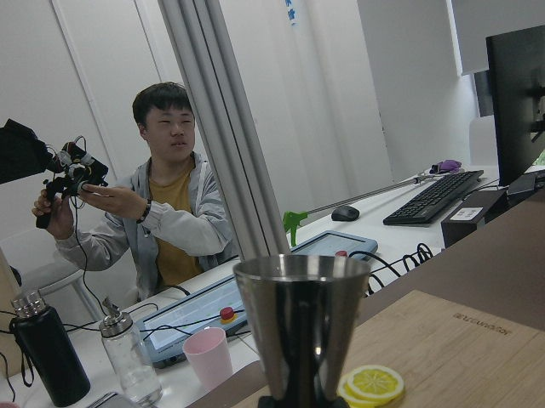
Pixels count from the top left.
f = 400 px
Seen from the camera, the spot at pixel column 375, row 164 lies at a depth of 243.4 cm.
When the spot at pixel column 211, row 349 and the spot at pixel column 155, row 223 are compared by camera distance, the farther is the spot at pixel column 155, row 223.
Of the spot at pixel column 209, row 134 and the spot at pixel column 438, row 167, the camera is closer to the spot at pixel column 209, row 134.
From the lens, the spot at pixel column 450, row 102 is about 259.4 cm away.
